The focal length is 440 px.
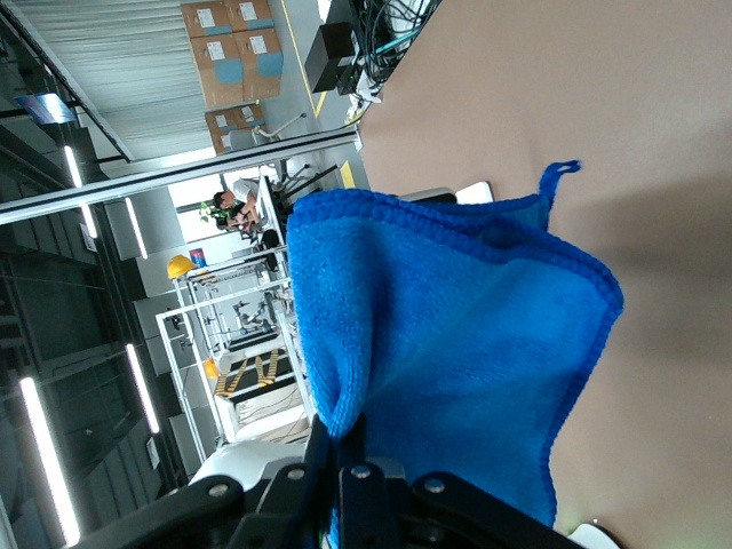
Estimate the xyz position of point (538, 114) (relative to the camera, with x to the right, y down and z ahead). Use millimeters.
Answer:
(233, -222, 606)

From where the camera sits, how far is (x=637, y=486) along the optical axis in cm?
61.3

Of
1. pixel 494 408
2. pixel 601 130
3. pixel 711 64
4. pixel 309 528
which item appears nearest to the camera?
pixel 309 528

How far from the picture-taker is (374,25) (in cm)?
93.6

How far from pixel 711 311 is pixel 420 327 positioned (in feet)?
1.470

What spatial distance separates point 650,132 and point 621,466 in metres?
0.463

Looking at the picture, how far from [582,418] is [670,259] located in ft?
1.037

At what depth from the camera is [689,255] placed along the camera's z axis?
0.458 meters

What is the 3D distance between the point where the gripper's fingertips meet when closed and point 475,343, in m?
0.061

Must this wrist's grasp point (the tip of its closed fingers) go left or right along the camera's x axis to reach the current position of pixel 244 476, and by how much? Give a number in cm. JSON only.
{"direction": "left", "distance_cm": 9.4}

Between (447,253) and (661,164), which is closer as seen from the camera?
(447,253)

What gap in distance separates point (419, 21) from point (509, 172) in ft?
1.199

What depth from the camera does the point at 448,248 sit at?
0.148 meters

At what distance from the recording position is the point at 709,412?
0.484m

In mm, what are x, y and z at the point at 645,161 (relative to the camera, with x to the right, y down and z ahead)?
(300, -124, 476)

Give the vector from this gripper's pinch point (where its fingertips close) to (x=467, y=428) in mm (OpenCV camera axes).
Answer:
(49, -1, 7)

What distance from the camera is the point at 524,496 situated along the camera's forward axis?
0.587ft

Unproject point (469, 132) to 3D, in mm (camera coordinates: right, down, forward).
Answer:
(176, -253, 773)

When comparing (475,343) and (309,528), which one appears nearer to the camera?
(309,528)

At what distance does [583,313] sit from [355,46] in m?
1.064

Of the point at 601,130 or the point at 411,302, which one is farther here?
the point at 601,130

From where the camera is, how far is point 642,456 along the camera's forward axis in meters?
0.592

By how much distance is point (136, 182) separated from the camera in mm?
1128

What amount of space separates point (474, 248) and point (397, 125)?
0.963 meters

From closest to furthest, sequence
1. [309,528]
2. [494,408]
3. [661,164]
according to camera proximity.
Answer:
1. [309,528]
2. [494,408]
3. [661,164]

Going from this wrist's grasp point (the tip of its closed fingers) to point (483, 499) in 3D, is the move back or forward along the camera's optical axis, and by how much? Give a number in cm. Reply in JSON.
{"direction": "back", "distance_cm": 6.1}

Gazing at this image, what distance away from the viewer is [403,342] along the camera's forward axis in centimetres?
15.5
